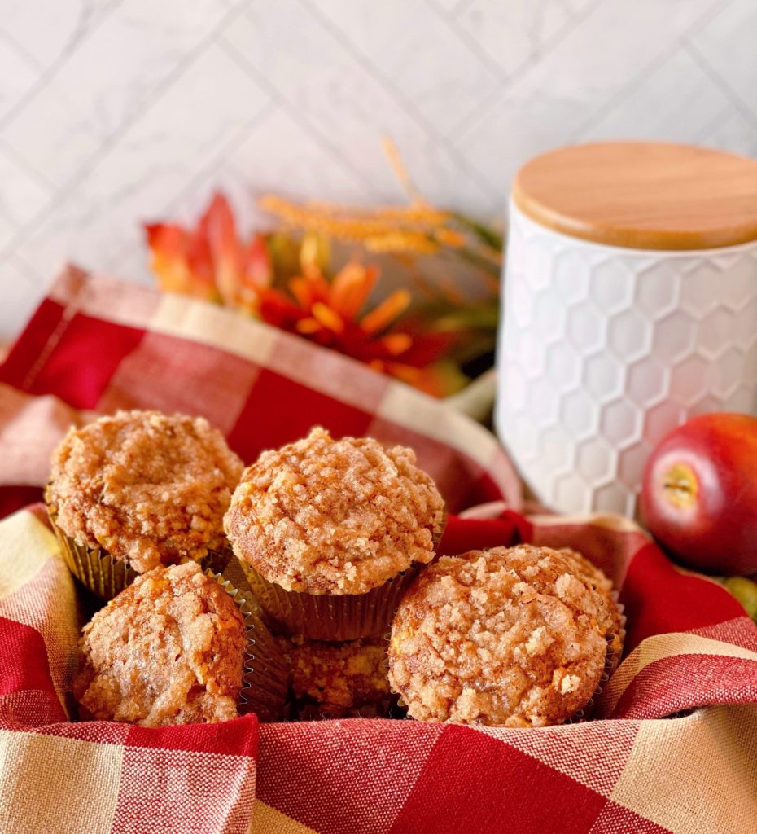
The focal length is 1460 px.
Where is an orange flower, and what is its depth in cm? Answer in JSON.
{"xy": [356, 328], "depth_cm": 70.3}
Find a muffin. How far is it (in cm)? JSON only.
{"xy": [502, 638], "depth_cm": 46.6}
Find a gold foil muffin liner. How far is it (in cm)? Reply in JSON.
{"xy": [333, 606], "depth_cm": 47.6}
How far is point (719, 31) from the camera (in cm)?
69.3
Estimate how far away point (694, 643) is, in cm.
49.5
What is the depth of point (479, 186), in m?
0.756
